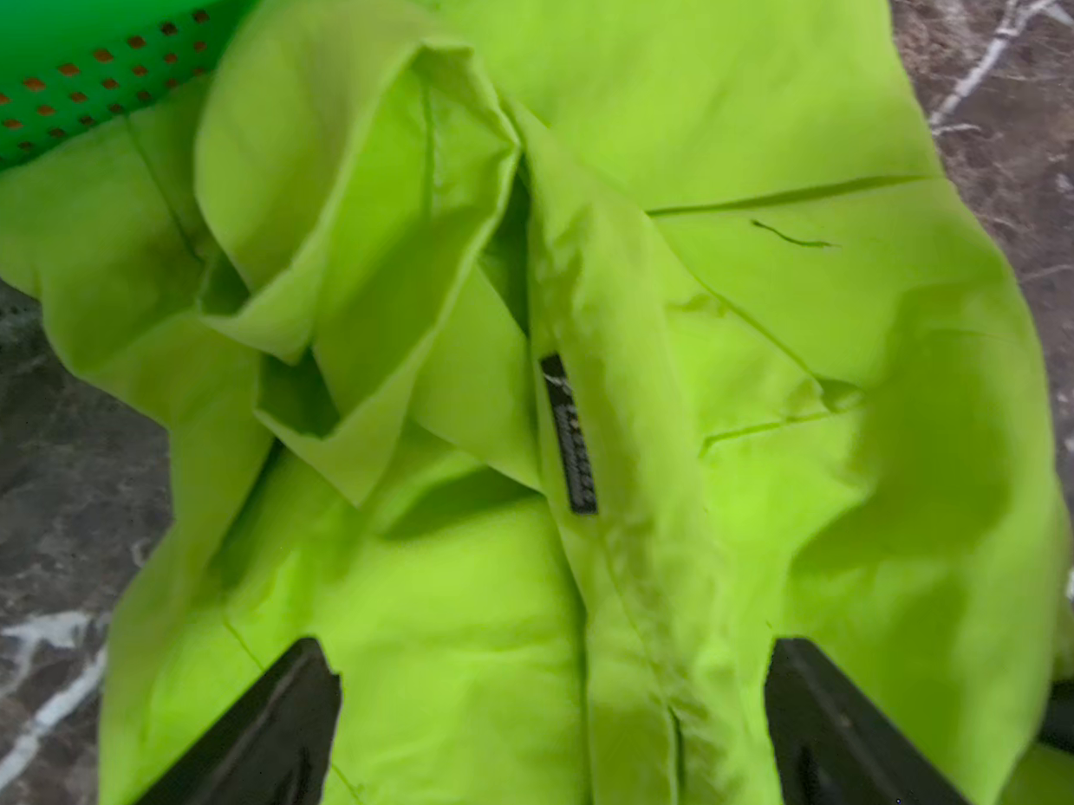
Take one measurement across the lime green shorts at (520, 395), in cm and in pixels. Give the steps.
Physical size ~ 24.7 cm
Edges: (170, 467), (1020, 293)
Size in the image = sqrt((1020 - 170)**2 + (467 - 293)**2) = 868 px
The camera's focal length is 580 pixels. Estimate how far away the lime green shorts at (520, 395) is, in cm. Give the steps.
Depth = focal length * physical size / size in the image = 580 * 24.7 / 868 = 16.5 cm
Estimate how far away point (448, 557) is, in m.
0.154
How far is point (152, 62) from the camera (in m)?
0.136
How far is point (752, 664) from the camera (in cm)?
16.8
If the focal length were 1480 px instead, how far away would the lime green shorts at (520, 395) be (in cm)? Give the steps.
Depth = focal length * physical size / size in the image = 1480 * 24.7 / 868 = 42.1 cm
